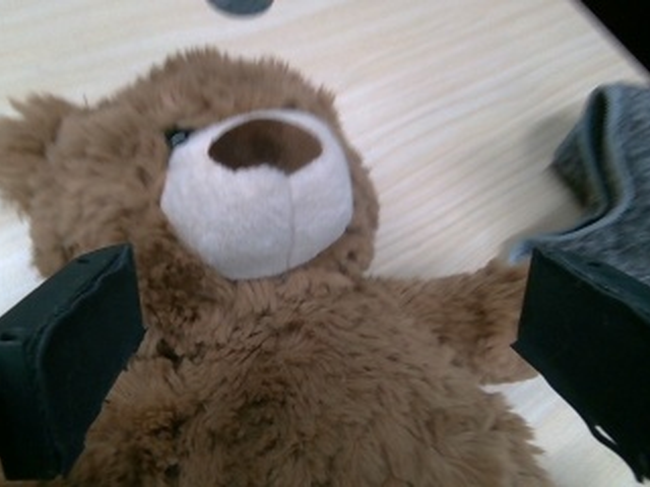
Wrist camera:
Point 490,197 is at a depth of 11.2 in.
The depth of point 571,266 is 3.3 in.
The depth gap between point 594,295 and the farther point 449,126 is 8.7 in.
